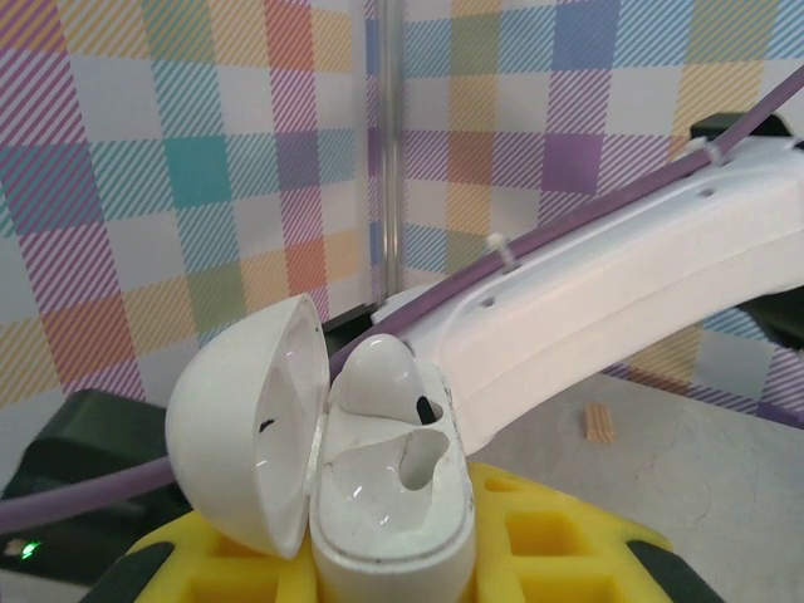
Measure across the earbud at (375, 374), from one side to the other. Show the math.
Actual span ≈ 1.3 cm
Opposite edges: (343, 369), (422, 383)
Apparent span = √((422 − 343)² + (383 − 369)²) = 80 px
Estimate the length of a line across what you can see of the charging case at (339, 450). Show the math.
Actual span ≈ 3.1 cm
Opposite edges: (282, 556), (386, 365)
Apparent span = √((386 − 282)² + (556 − 365)²) = 217 px
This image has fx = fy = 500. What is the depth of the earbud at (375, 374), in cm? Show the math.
Distance = focal length × actual span ÷ apparent span = 500 × 1.3 ÷ 80 = 8.1 cm
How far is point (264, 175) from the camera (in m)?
0.738
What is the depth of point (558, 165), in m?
0.771
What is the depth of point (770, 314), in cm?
24.3
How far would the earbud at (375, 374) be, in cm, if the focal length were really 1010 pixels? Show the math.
Distance = focal length × actual span ÷ apparent span = 1010 × 1.3 ÷ 80 = 16.4 cm
